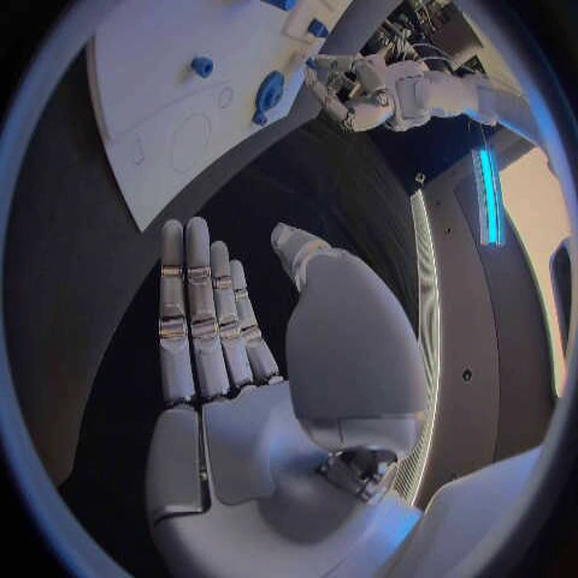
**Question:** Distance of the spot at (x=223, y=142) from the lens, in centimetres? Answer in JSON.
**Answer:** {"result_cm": 19.7}

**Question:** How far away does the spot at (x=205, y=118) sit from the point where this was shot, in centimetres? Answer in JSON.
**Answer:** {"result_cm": 13.2}

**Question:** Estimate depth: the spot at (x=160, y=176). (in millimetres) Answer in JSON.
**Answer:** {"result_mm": 130}

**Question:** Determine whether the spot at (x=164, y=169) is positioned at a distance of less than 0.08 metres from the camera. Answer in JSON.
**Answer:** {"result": false}

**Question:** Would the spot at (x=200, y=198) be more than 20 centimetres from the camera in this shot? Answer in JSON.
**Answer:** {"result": true}

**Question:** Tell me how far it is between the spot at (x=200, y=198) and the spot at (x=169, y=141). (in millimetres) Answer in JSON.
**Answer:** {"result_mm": 152}

